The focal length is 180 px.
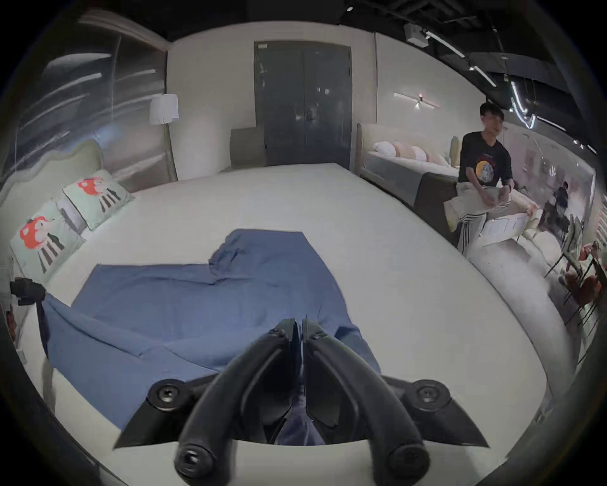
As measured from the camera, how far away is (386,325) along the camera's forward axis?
0.214 metres

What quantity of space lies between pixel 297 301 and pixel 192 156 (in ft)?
9.456

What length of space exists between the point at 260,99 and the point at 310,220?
255.0 cm

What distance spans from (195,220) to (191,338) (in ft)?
1.316

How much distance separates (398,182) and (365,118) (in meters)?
1.420

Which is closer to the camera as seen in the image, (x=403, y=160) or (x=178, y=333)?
(x=178, y=333)

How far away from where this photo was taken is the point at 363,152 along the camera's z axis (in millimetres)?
2406

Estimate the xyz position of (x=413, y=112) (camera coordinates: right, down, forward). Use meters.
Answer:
(1.934, -2.319, 2.206)

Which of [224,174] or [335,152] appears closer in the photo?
[224,174]

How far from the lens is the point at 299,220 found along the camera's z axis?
0.460 m

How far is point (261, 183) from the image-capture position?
2.502 feet

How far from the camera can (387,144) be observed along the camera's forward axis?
6.978 ft

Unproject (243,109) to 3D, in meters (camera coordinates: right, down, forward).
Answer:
(-0.845, -1.880, 1.976)

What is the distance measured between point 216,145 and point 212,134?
0.189 meters

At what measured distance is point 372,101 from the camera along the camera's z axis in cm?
212.6

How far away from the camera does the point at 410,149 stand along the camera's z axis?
211.3 cm

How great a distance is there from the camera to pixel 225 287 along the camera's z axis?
267 mm

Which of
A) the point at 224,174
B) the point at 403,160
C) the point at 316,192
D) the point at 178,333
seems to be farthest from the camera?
the point at 403,160

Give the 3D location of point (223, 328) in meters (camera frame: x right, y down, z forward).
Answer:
(-0.107, 0.112, 0.207)

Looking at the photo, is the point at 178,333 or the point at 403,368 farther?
the point at 178,333

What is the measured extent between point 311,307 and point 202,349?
159 mm

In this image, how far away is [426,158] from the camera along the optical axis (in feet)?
7.038

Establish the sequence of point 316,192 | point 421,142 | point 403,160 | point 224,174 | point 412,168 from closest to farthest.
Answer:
point 316,192 → point 224,174 → point 412,168 → point 403,160 → point 421,142
